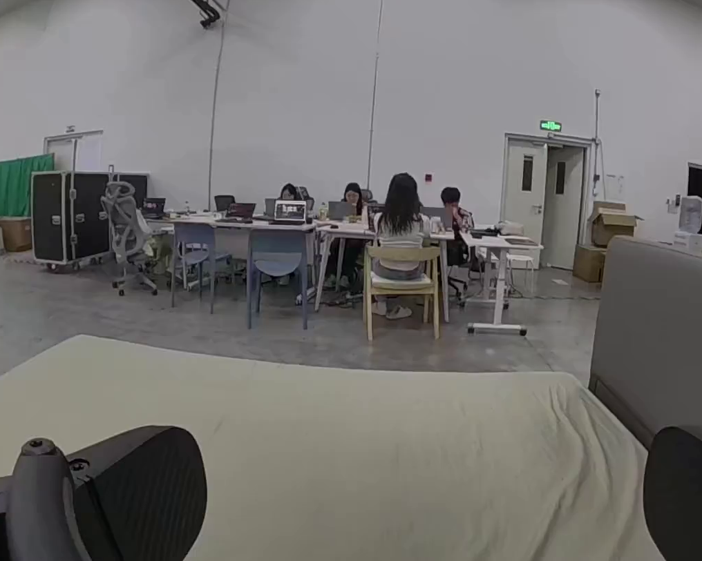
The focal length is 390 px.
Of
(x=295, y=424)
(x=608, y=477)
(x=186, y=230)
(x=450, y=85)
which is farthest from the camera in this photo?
(x=450, y=85)

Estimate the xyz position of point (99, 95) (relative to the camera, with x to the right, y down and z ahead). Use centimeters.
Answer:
(-482.8, -322.1, 591.5)

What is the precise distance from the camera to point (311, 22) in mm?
5234

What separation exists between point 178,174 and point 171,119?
0.932 metres

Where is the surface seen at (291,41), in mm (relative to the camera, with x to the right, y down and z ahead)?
(-1054, -3649, 5365)

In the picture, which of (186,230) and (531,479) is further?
(186,230)

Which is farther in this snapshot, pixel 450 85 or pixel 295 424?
pixel 450 85

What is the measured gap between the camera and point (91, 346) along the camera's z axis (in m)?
1.384

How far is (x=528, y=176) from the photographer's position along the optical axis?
16.885ft

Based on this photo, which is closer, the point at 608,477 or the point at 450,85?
the point at 608,477

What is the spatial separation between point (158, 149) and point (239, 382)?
19.960 feet

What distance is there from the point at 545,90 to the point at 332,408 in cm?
563.5

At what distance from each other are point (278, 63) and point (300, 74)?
436mm

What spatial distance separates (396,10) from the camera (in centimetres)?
497.2

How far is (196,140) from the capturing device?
18.961ft

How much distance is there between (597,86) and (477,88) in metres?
1.911

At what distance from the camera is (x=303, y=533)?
635 millimetres

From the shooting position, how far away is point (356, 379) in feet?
4.183

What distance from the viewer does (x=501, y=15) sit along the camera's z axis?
468.0 cm

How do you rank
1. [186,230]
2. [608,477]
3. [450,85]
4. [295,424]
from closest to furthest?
[608,477], [295,424], [186,230], [450,85]

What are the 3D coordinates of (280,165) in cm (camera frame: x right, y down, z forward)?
(-112.0, -173.3, 582.8)

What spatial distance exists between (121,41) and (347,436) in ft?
25.814

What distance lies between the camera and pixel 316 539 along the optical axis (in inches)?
24.44
